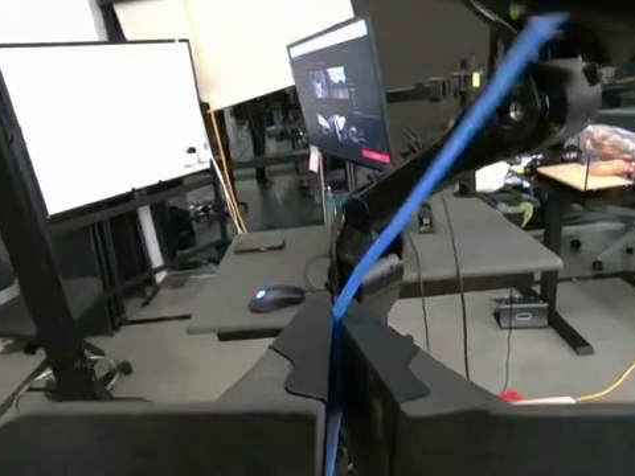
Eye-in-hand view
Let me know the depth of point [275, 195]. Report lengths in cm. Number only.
355
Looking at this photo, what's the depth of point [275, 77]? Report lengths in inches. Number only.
121
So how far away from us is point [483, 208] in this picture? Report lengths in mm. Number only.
1201
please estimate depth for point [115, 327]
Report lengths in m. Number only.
2.72
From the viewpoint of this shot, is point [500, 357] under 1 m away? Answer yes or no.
no
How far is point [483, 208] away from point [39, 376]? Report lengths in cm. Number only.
254
